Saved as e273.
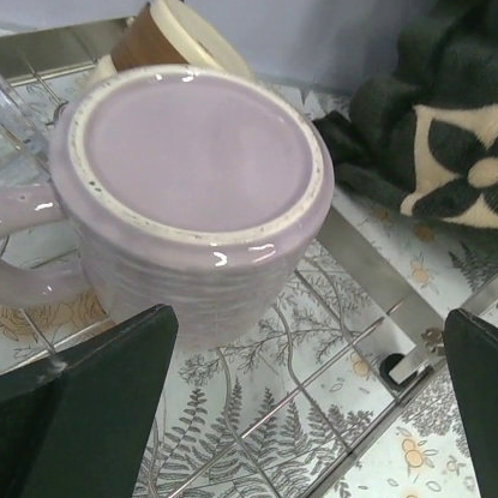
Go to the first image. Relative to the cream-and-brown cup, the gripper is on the right.
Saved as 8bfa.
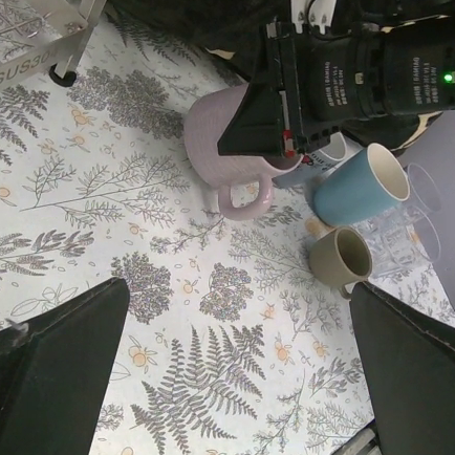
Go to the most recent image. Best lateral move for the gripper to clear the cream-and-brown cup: left.
